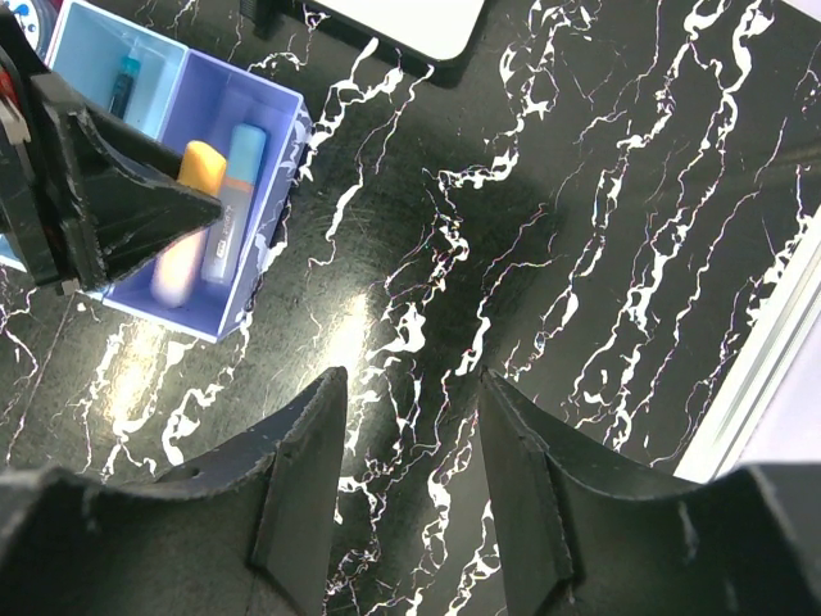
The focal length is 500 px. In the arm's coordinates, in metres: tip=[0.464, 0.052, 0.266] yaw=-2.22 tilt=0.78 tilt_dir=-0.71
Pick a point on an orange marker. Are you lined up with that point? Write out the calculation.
Orange marker: at (193, 173)
Where the gripper would land if lowered straight down: (396, 309)
Error right in the image ≈ -0.115 m
Error up in the image ≈ 0.087 m
Image right, in the arm's axes = (cos(yaw), sin(yaw)) = (cos(-2.22), sin(-2.22)) = (-0.605, -0.797)
Image up, in the arm's axes = (-sin(yaw), cos(yaw)) = (0.797, -0.605)
Move = error right · image right + error up · image up = -0.115 · (-0.605, -0.797) + 0.087 · (0.797, -0.605) = (0.139, 0.039) m
Target = tip + move = (0.464, 0.052) + (0.139, 0.039) = (0.603, 0.091) m
Distance to move = √(0.139² + 0.039²) = 0.144 m
Lined up (within 0.02 m)? 0.144 ≥ 0.02, so no
